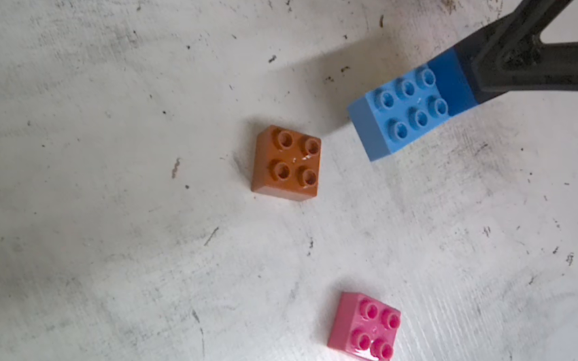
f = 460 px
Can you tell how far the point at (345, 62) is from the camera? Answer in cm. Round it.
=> about 30 centimeters
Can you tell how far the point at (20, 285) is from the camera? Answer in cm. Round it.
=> about 20 centimeters
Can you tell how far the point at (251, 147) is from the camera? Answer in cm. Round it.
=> about 26 centimeters
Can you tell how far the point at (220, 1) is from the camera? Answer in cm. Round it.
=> about 26 centimeters
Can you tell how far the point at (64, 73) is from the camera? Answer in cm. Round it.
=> about 22 centimeters
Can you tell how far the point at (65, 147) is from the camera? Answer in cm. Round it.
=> about 22 centimeters
